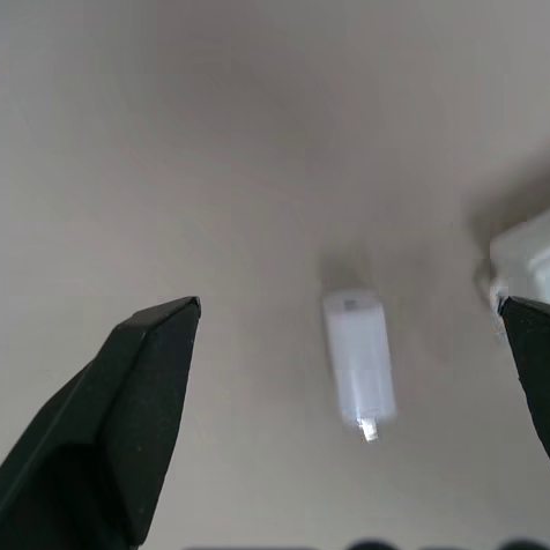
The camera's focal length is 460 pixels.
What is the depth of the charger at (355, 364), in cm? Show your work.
Real size ≈ 2.3 cm
Opposite edges: (332, 368), (389, 360)
Size in pixels = √((389 − 332)² + (368 − 360)²) = 58 px
Depth = focal length × real size / size in pixels = 460 × 2.3 / 58 = 18.2 cm
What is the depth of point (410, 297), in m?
0.210
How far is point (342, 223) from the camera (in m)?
0.202
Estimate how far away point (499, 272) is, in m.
0.203
